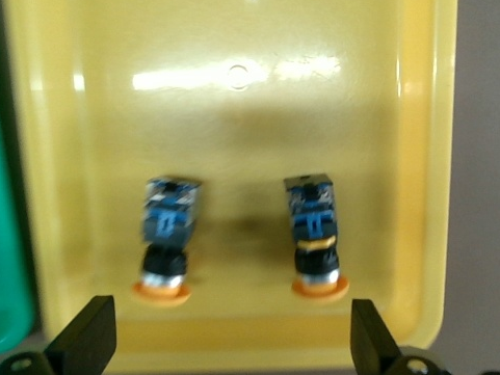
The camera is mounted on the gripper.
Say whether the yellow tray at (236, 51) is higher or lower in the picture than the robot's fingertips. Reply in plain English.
In the picture, the yellow tray at (236, 51) appears higher than the robot's fingertips.
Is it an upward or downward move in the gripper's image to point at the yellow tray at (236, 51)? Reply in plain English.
Looks like up.
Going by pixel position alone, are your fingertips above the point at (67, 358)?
Yes.
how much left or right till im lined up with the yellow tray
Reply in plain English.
It's 0.2 inches to the left.
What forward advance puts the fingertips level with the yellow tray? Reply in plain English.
Close to 4.6 inches.
